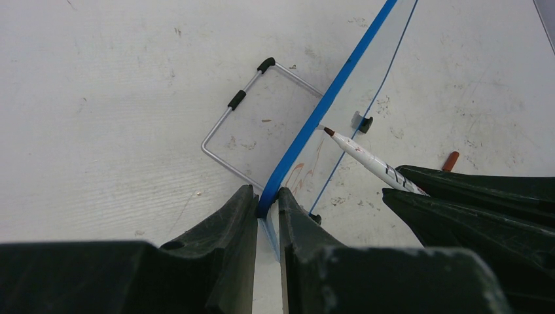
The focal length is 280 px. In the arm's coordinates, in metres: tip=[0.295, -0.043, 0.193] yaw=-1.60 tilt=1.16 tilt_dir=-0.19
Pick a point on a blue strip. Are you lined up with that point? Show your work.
Blue strip: pixel (268, 195)
Going straight down, the gripper lands at: (266, 192)
Offset right in the image: about -0.005 m
Offset up in the image: about -0.004 m
Image right, in the arm's axes = (cos(yaw), sin(yaw)) = (cos(-1.60), sin(-1.60)) = (-0.029, -1.000)
Image up, in the arm's axes = (-sin(yaw), cos(yaw)) = (1.000, -0.029)
Move = offset right * image right + offset up * image up = -0.005 * (-0.029, -1.000) + (-0.004) * (1.000, -0.029) = (-0.004, 0.005) m
Goal = tip + move = (0.295, -0.043) + (-0.004, 0.005) = (0.291, -0.038) m
Length of the move = sqrt((-0.004)^2 + 0.005^2) = 0.006 m
Lined up (within 0.02 m)? 0.006 < 0.02, so yes
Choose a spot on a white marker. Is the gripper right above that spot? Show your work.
White marker: pixel (370, 161)
Going straight down, the gripper lands at: (266, 192)
Offset right in the image: about 0.065 m
Offset up in the image: about 0.022 m
Image right, in the arm's axes = (cos(yaw), sin(yaw)) = (cos(-1.60), sin(-1.60)) = (-0.029, -1.000)
Image up, in the arm's axes = (-sin(yaw), cos(yaw)) = (1.000, -0.029)
Move = offset right * image right + offset up * image up = 0.065 * (-0.029, -1.000) + 0.022 * (1.000, -0.029) = (0.020, -0.066) m
Goal = tip + move = (0.295, -0.043) + (0.020, -0.066) = (0.315, -0.109) m
Length of the move = sqrt(0.020^2 + (-0.066)^2) = 0.069 m
Lined up (within 0.02 m)? 0.069 >= 0.02, so no
